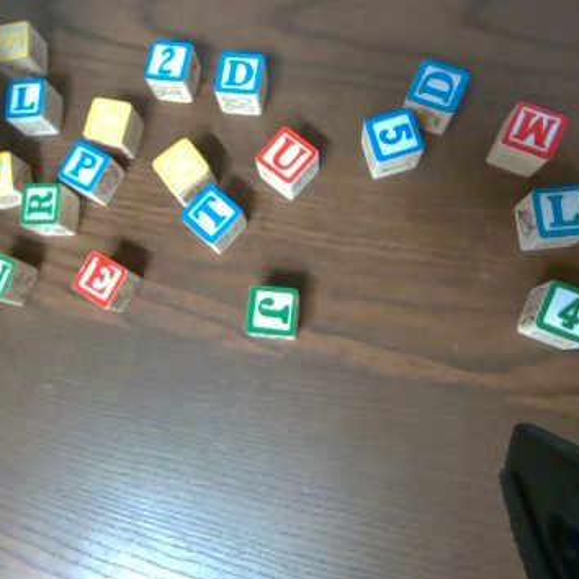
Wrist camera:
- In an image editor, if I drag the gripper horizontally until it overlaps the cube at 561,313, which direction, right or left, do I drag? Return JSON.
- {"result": "right"}
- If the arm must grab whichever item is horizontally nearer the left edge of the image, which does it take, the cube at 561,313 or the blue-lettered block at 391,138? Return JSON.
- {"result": "the blue-lettered block"}
